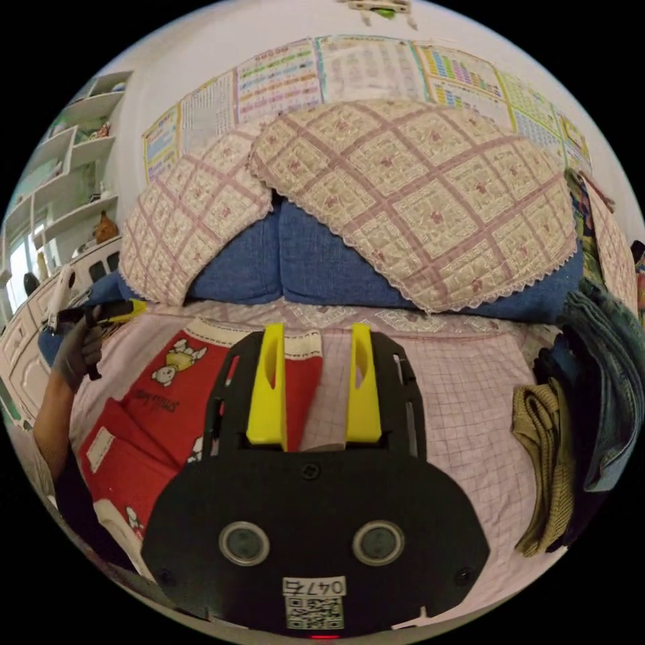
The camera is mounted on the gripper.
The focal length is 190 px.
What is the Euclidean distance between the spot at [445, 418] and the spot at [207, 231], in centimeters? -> About 58.6 cm.
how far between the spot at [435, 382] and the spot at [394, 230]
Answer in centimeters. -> approx 24.7 cm
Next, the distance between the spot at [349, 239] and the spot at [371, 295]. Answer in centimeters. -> About 10.9 cm, straight-line.
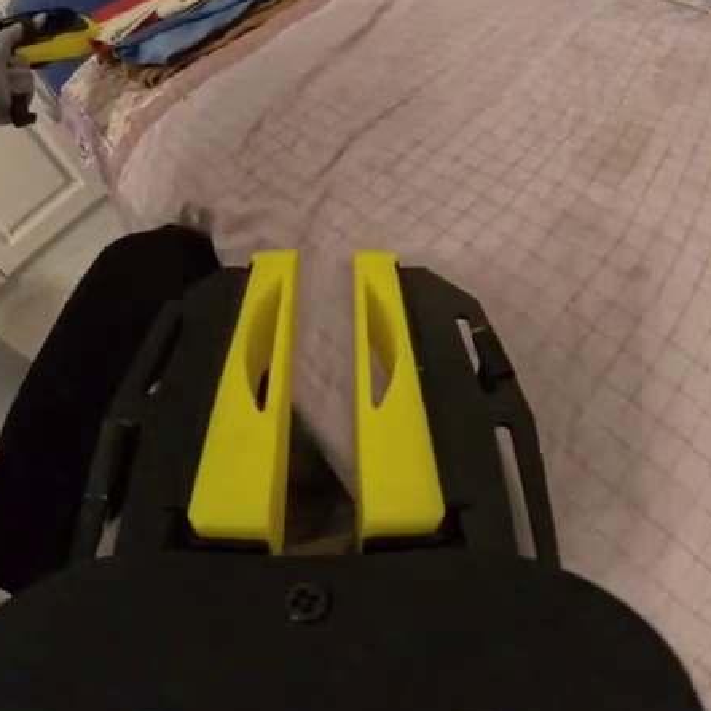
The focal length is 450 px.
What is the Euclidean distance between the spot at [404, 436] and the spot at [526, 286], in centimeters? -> About 14.1 cm.
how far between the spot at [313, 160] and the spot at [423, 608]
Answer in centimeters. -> approx 27.1 cm
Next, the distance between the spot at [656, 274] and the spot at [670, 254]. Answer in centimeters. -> About 1.5 cm, straight-line.
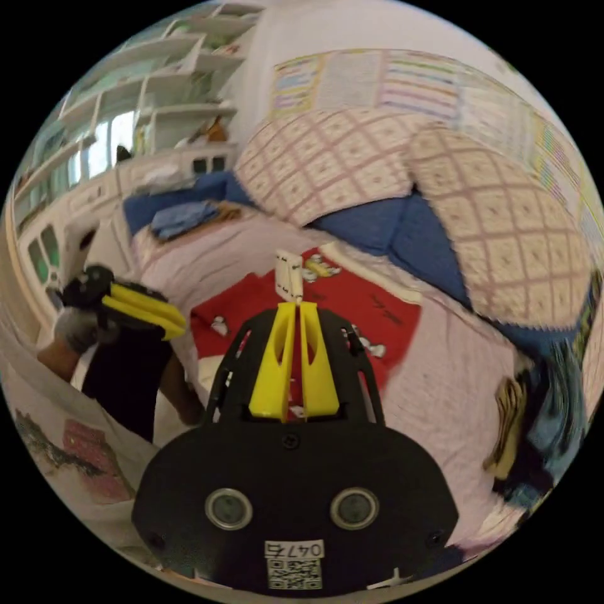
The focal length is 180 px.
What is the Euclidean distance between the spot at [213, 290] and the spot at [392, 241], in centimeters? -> About 53.3 cm.
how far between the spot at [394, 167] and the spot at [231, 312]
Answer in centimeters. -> approx 60.0 cm
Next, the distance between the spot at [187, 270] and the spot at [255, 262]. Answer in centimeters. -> About 17.4 cm, straight-line.
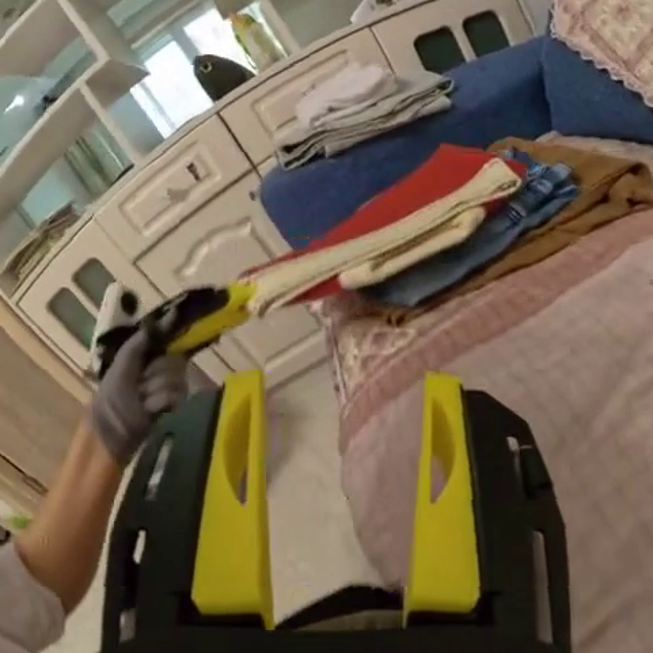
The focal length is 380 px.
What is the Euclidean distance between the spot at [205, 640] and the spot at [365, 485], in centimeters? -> About 26.0 cm.
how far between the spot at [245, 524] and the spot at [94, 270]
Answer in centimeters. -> approx 114.6 cm
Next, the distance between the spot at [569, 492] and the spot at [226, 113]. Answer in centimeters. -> About 96.9 cm, straight-line.
